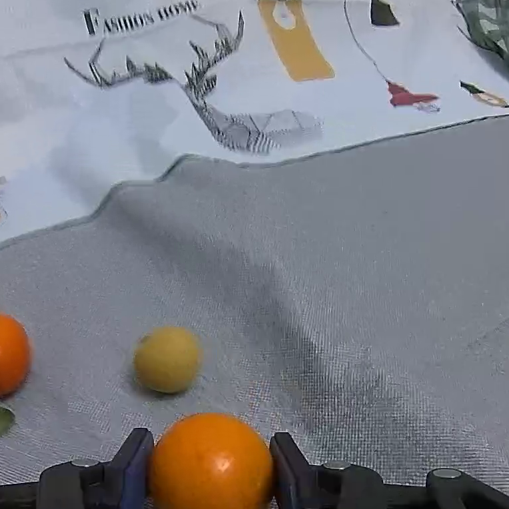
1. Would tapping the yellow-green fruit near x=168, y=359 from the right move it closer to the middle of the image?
no
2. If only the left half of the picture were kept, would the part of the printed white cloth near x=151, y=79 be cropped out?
no
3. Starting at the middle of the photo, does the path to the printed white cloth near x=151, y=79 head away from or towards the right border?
away from
